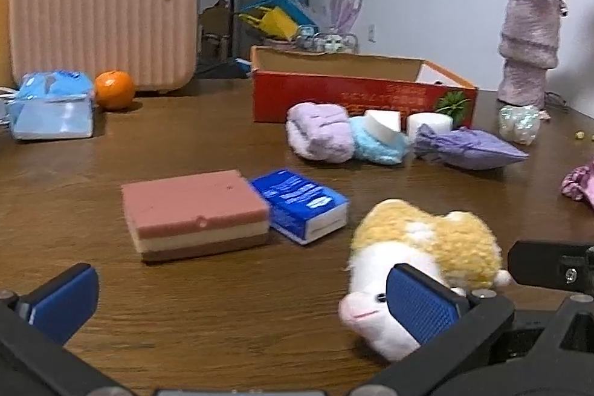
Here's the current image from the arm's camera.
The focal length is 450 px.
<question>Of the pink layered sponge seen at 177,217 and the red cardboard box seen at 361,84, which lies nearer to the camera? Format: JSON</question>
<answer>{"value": "pink layered sponge"}</answer>
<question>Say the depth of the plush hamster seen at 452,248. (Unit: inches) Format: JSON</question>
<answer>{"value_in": 10.1}</answer>
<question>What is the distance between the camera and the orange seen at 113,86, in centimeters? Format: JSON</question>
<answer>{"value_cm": 61.9}</answer>
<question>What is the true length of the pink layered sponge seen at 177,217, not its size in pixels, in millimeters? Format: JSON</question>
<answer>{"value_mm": 101}</answer>
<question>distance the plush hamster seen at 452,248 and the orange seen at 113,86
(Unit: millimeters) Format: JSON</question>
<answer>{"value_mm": 505}</answer>
